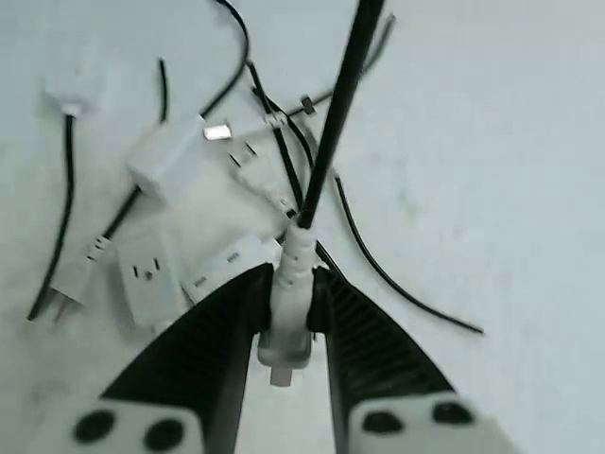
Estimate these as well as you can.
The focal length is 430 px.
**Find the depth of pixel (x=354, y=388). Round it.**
0.09 m

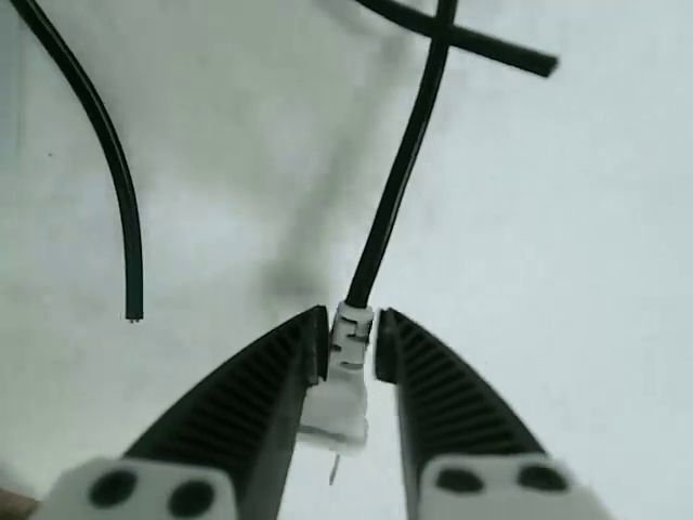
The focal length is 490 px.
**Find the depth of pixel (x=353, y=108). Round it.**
0.13 m

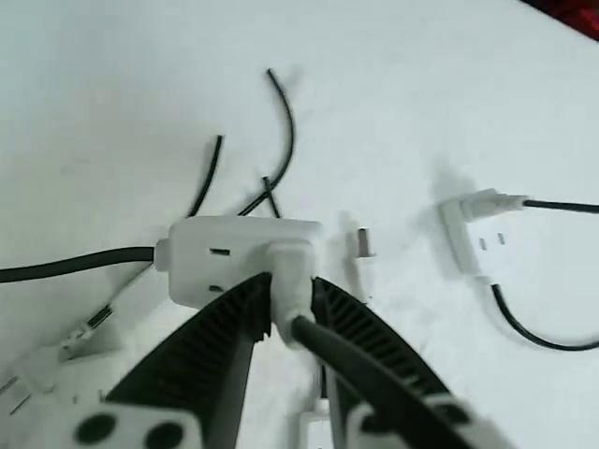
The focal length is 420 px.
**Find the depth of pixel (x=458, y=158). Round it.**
0.27 m

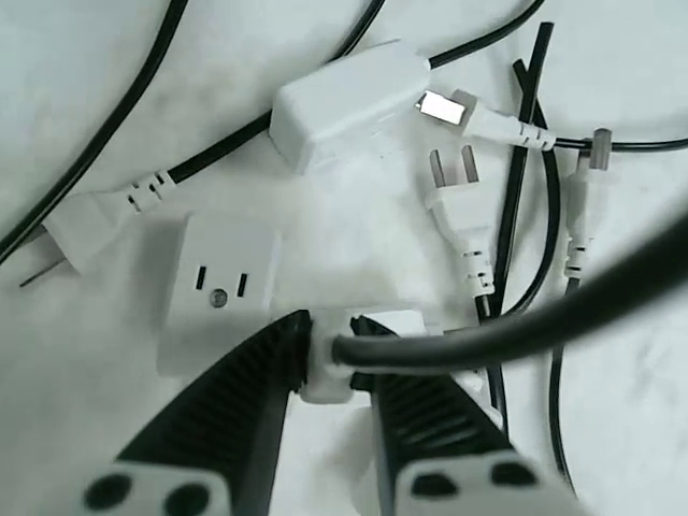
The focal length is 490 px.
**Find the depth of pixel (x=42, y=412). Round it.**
0.15 m

